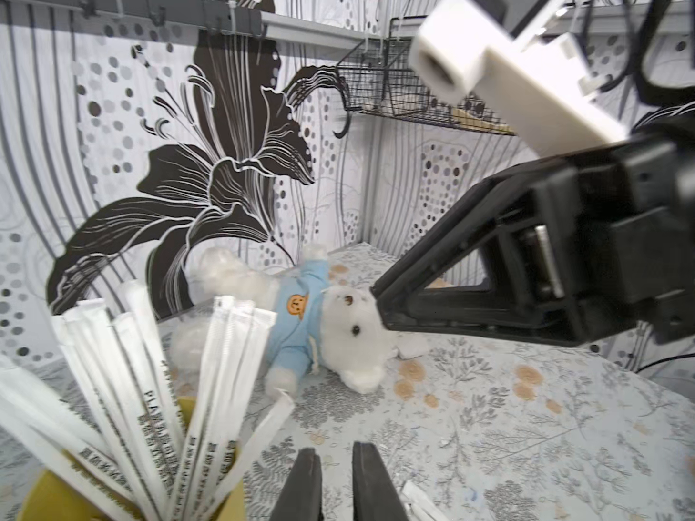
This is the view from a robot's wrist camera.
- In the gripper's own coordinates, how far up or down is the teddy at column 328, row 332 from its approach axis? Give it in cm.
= 16.7 down
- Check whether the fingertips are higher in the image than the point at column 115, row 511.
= yes
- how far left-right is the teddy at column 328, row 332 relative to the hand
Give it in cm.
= 0.5 left
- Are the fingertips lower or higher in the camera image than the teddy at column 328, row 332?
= lower
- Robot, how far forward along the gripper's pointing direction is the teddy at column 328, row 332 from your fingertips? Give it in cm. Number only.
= 28.6
